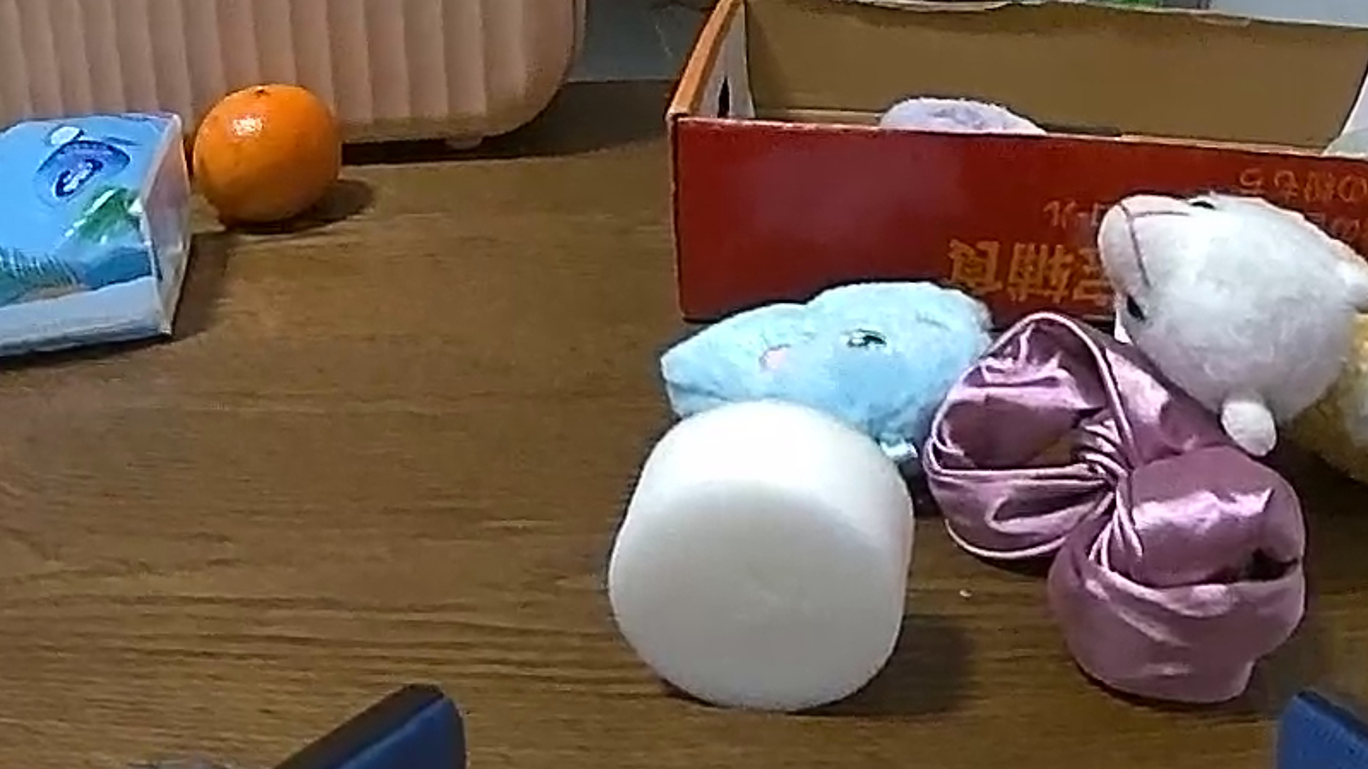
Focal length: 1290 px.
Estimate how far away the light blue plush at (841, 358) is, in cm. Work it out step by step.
Actual size ≈ 7.1 cm
Opposite edges: (702, 327), (954, 383)
Size in the image = √((954 - 702)² + (383 - 327)²) = 258 px
Distance = focal length · actual size / size in the image = 1290 · 7.1 / 258 = 35.5 cm
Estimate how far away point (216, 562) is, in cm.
29.4
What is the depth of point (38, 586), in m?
0.277
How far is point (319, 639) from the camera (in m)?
0.273
